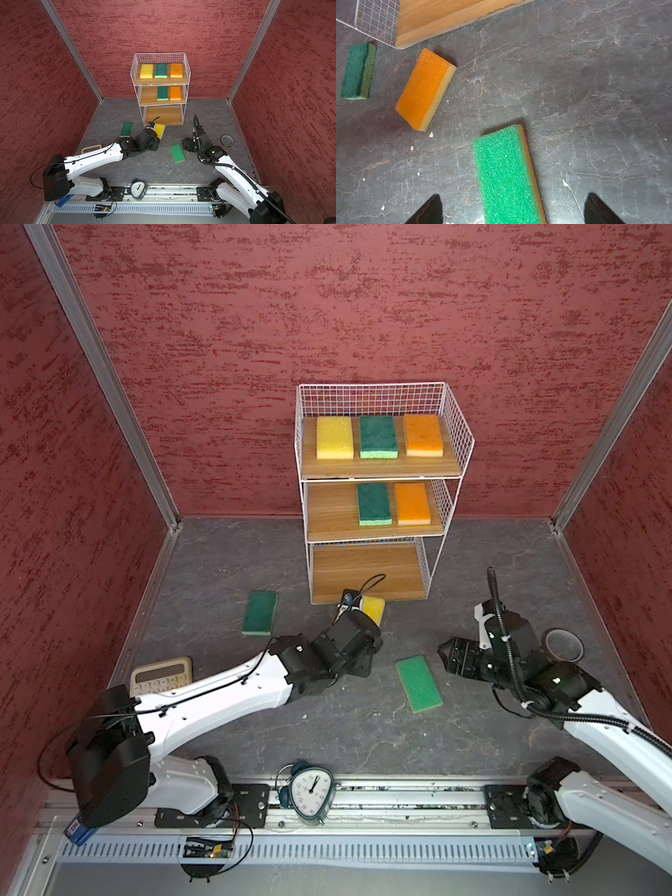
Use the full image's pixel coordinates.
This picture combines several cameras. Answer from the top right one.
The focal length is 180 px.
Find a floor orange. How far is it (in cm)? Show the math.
Pixel: (424, 89)
Edge pixels: (408, 123), (440, 57)
Apparent size = √((440 - 408)² + (123 - 57)²) = 73 px
Real size ≈ 11.5 cm
Depth = focal length × real size / apparent size = 180 × 11.5 / 73 = 28.4 cm
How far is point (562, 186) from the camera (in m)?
0.203
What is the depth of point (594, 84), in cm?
20.6
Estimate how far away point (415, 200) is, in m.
0.290
